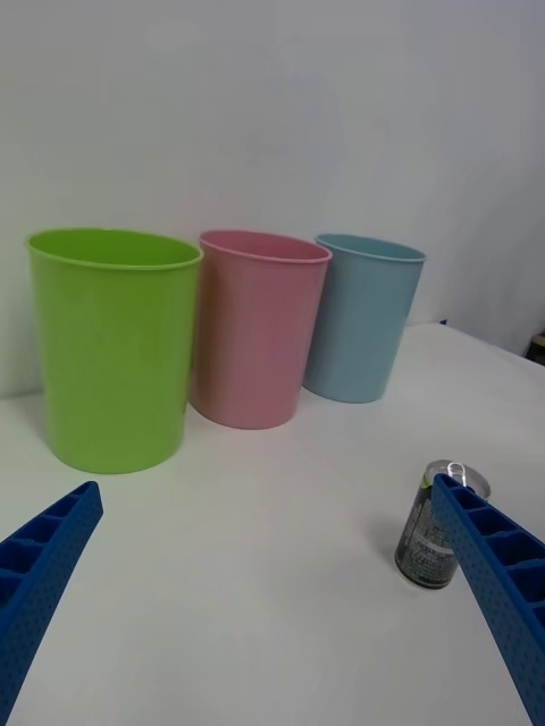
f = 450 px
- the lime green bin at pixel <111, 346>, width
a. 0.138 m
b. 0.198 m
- a. 0.138 m
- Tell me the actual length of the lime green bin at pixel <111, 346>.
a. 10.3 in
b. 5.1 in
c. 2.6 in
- a. 10.3 in
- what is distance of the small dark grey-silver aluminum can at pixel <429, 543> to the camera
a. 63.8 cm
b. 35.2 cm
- b. 35.2 cm
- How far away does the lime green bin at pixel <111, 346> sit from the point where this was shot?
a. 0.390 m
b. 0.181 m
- a. 0.390 m
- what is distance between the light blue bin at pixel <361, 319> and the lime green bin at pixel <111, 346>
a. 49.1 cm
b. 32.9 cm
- b. 32.9 cm
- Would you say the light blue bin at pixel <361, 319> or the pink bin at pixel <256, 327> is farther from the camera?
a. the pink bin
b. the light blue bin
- b. the light blue bin
